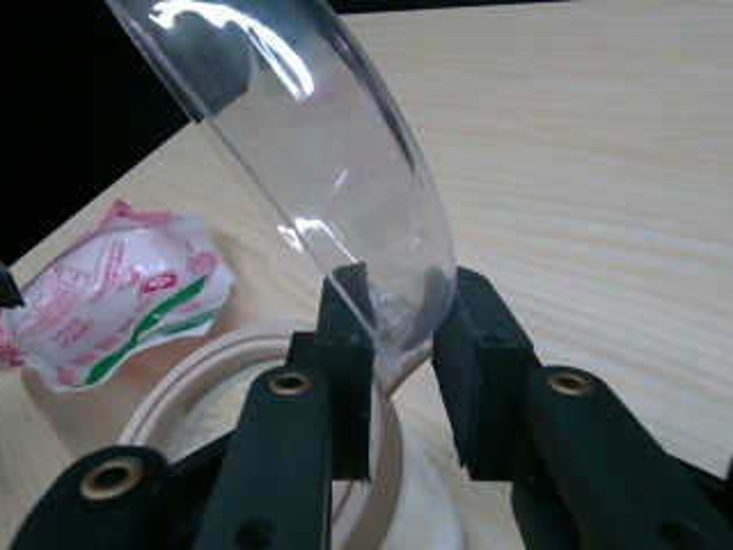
Is the spot at (35, 317) less than 6 inches from the camera? True or false?
False.

How far does the spot at (569, 344) lie from the point of view of this shot, in inches? Leave out the unit.
8.3

Depth of the spot at (317, 438) from the viewer, in inches? Leave out the unit.
2.4

